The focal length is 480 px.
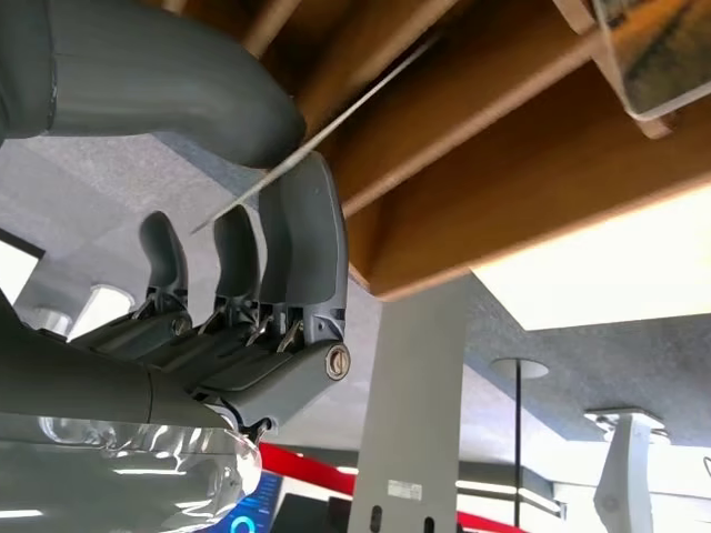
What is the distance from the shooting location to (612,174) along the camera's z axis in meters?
0.111

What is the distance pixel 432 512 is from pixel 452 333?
1.201 feet

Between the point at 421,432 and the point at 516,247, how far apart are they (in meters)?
0.883

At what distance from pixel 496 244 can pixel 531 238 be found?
1.0 centimetres

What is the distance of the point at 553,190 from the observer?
123mm

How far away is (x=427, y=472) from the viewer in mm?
910

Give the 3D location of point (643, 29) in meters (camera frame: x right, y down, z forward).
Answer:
(0.049, -0.041, 0.087)

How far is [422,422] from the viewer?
0.952 metres

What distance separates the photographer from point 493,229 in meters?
0.134

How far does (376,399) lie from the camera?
3.074 feet

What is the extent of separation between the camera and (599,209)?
0.363 feet

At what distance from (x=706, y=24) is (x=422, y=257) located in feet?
0.285

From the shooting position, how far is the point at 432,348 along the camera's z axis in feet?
3.400

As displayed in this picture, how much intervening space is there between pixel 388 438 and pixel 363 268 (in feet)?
2.660

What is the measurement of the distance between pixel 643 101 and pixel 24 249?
2.097m

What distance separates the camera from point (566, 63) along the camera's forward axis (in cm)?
10.2

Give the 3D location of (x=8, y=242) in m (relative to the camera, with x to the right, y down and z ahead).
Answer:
(-1.306, -0.091, 1.674)

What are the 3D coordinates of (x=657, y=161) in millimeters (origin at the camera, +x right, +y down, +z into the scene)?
(62, -22, 104)
